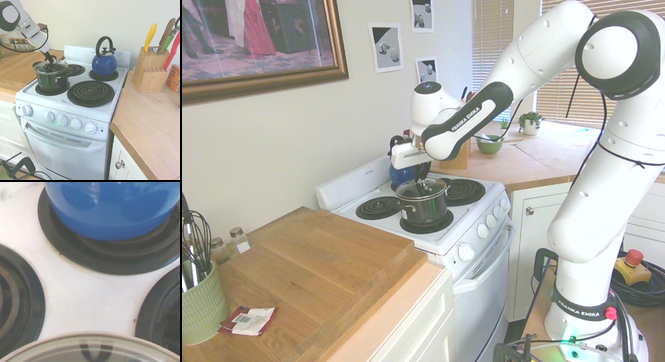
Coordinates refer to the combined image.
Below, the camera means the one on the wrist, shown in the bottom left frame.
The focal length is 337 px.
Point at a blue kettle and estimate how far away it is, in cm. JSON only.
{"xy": [115, 207], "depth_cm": 33.1}
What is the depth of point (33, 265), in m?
0.368
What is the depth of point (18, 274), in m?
0.362
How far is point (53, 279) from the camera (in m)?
0.360
